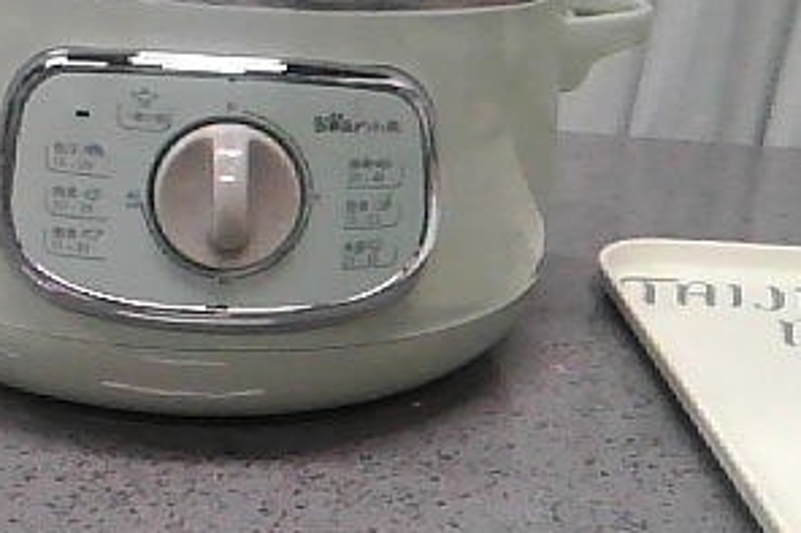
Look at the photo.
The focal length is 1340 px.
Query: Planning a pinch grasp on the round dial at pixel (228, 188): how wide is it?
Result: about 0.038 metres
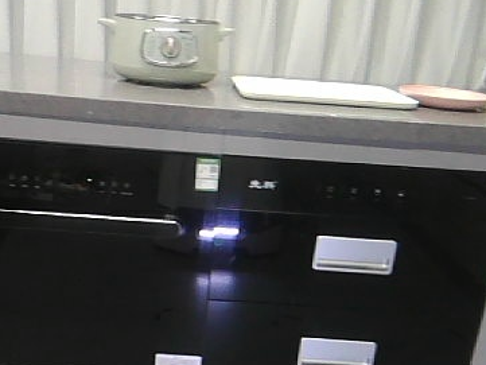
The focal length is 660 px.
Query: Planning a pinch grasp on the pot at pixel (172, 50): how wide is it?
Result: about 0.135 metres
